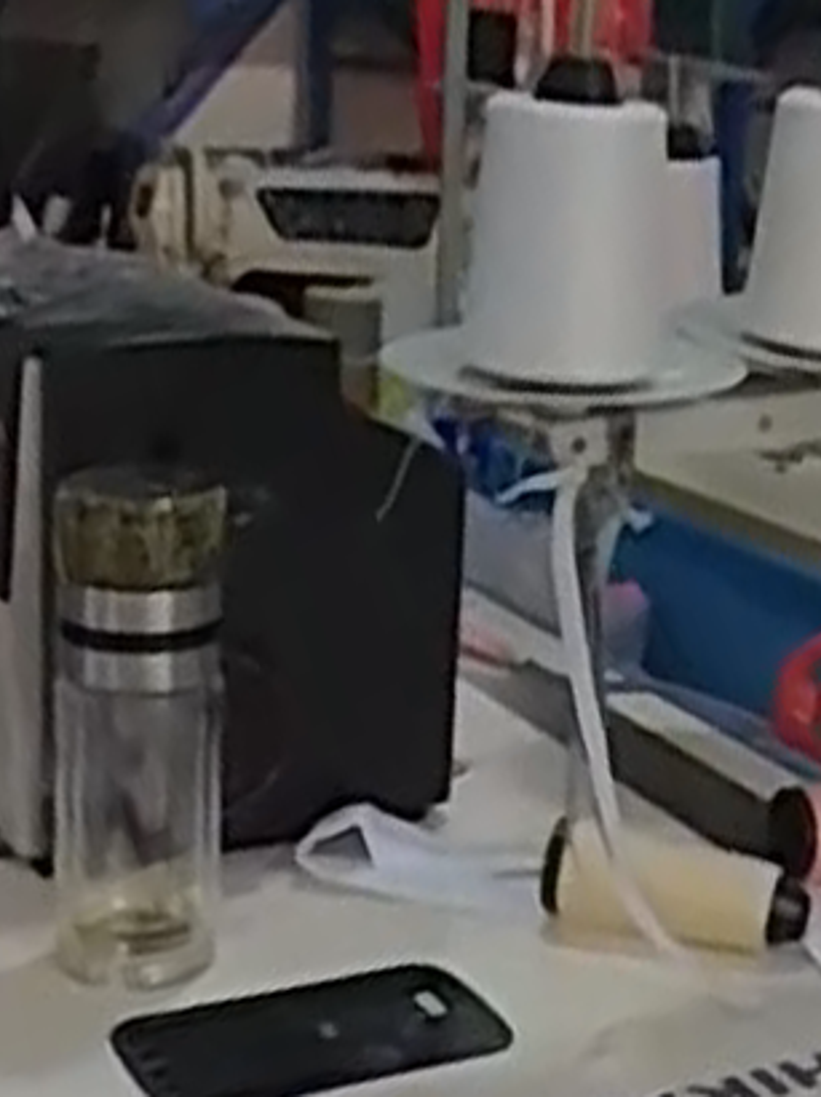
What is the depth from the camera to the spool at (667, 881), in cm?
88.0
